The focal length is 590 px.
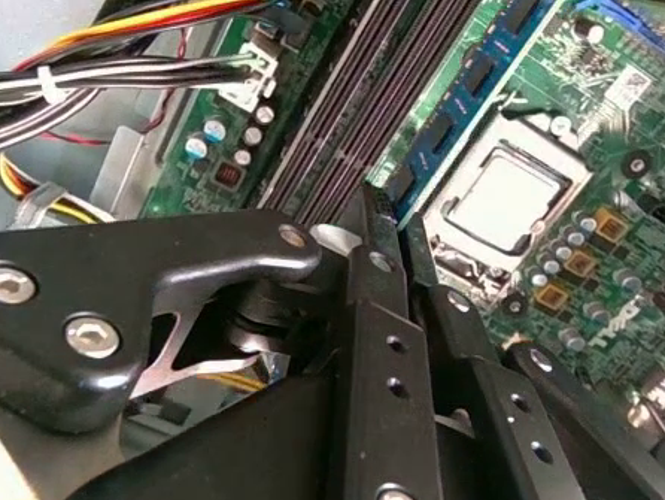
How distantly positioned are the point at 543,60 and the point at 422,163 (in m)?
0.078

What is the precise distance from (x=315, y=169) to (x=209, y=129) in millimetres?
40

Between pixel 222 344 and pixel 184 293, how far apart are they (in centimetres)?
2.1

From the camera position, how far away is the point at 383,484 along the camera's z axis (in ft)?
0.223

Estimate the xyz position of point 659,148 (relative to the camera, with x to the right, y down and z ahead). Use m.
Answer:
(0.124, -0.039, 0.223)

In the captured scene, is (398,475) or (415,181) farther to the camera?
(415,181)

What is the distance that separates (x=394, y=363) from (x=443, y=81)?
0.145 metres

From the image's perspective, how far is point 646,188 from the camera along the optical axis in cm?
23.1

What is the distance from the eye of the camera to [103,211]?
238 mm

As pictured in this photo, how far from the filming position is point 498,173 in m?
0.221

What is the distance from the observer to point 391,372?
8.9cm

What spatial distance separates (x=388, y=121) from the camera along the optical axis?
0.696ft

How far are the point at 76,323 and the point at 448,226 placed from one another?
17.7 centimetres

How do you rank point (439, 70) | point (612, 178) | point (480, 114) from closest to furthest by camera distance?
point (480, 114) < point (439, 70) < point (612, 178)

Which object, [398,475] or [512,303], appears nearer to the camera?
[398,475]

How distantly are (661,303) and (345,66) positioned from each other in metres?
0.171

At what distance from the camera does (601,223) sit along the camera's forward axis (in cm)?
23.1

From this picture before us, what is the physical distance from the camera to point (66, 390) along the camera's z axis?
2.64 inches

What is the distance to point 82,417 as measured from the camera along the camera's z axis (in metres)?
0.070

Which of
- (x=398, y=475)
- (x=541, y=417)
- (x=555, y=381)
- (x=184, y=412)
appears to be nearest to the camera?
(x=398, y=475)

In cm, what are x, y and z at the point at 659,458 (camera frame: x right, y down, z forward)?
(12.7, 8.1, 22.4)

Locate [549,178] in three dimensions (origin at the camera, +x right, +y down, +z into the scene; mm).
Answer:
(82, -27, 224)

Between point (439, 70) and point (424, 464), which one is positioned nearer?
point (424, 464)
